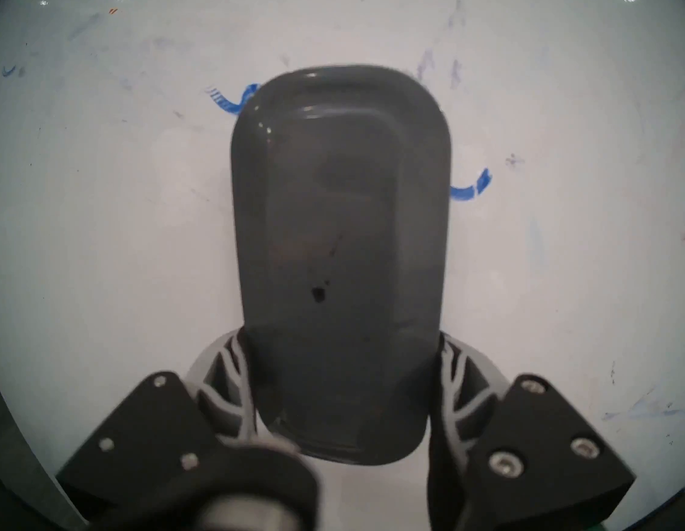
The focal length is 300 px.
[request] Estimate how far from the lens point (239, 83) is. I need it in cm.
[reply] 8.8 centimeters
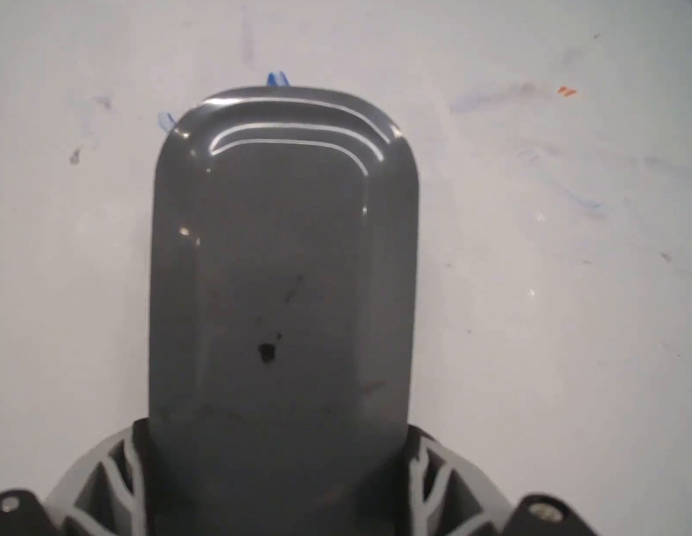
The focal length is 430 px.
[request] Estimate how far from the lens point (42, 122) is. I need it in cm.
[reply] 11.2 centimeters
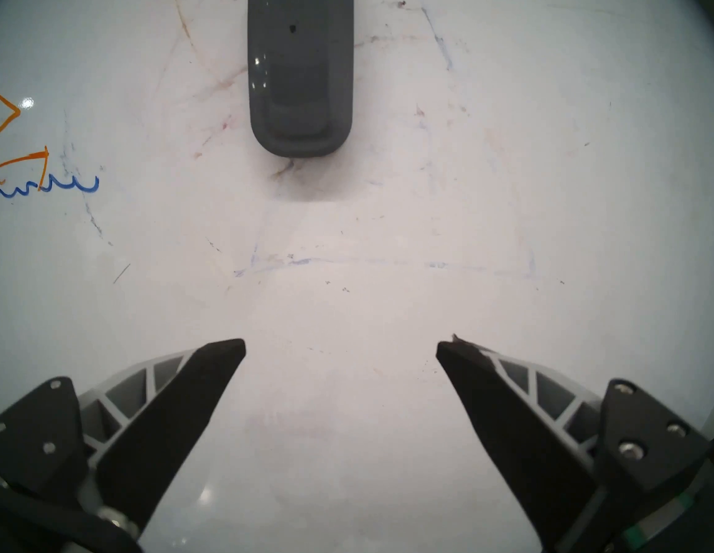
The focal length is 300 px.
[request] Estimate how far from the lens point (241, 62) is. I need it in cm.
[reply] 16.5 centimeters
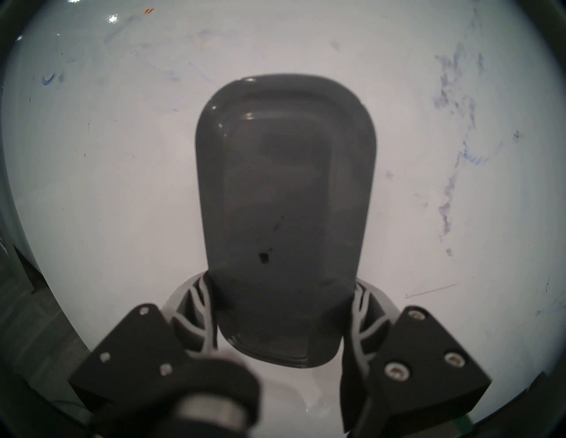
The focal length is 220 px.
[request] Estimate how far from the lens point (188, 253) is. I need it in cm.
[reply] 12.5 centimeters
